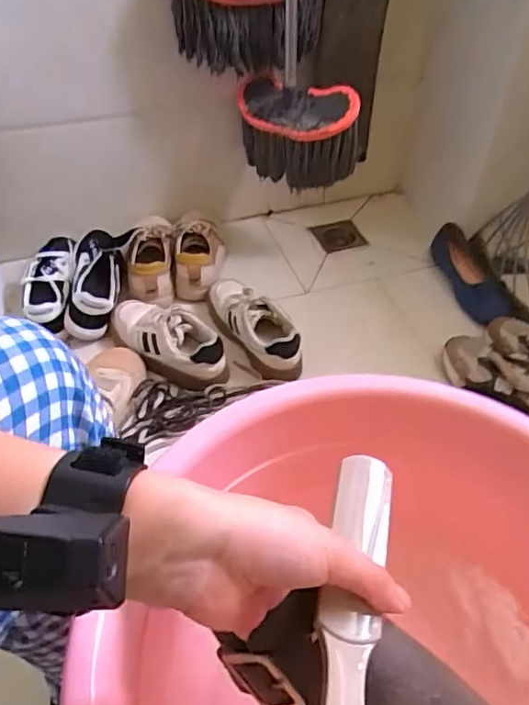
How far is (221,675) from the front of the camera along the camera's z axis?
45.9 cm

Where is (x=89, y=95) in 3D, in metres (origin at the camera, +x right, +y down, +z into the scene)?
(-0.339, -0.499, 1.055)

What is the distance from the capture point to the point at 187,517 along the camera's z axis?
0.239m

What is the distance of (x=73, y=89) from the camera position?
1034 millimetres

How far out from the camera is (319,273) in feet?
3.807

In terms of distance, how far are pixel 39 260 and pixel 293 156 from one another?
1.725ft

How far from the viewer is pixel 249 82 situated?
100.0 centimetres

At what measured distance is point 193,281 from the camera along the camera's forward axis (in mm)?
1023

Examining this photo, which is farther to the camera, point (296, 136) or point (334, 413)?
point (296, 136)

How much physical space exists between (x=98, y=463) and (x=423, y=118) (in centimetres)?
117.4

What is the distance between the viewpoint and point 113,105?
1100 mm

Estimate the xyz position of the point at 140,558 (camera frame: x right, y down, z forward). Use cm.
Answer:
(-5.3, 8.7, 23.8)

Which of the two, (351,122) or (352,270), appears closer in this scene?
(351,122)

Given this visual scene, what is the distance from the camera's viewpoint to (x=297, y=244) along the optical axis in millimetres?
1226

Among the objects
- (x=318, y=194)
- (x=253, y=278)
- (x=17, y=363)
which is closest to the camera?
(x=17, y=363)

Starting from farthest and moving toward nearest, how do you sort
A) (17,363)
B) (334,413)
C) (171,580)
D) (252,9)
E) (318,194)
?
(318,194)
(252,9)
(334,413)
(17,363)
(171,580)

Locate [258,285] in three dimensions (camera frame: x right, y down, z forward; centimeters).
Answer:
(-1.2, -13.4, 110.3)

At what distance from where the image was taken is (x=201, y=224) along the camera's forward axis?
109.9 centimetres

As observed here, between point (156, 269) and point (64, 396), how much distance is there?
0.688m

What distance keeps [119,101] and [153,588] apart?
109.0 centimetres

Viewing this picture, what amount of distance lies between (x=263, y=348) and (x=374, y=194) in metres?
0.679

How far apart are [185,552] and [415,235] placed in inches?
54.96

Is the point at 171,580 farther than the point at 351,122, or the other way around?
the point at 351,122
